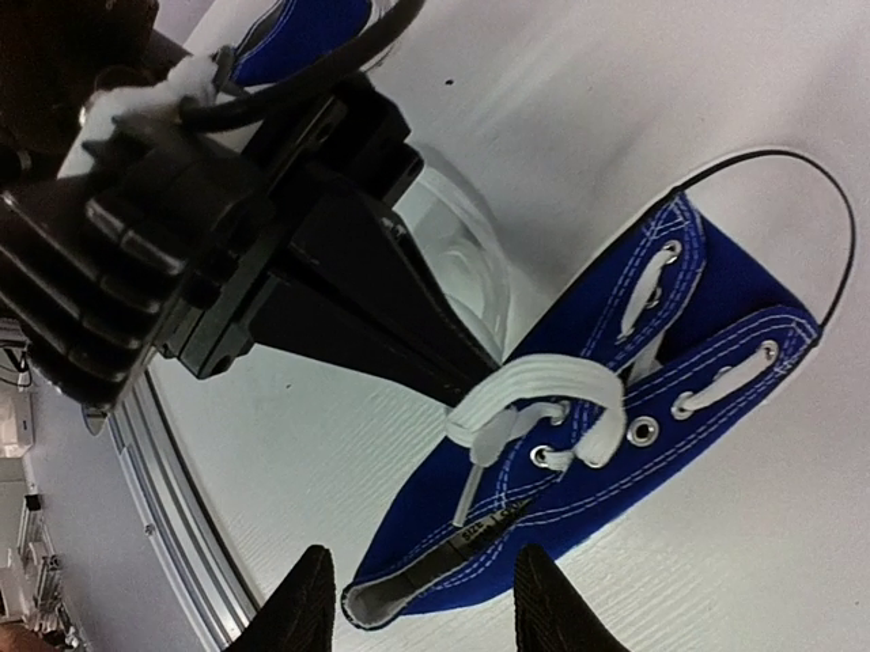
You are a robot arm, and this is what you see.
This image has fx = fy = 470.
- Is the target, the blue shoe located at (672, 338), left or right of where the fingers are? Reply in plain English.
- From the hand's current position, the blue shoe located at (672, 338) is to the right.
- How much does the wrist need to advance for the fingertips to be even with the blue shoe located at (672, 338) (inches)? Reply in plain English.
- Measured along the approach axis, the fingertips are short of the blue shoe located at (672, 338) by 2.5 inches.
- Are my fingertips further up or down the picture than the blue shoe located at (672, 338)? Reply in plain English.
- The fingertips are further down in the picture.
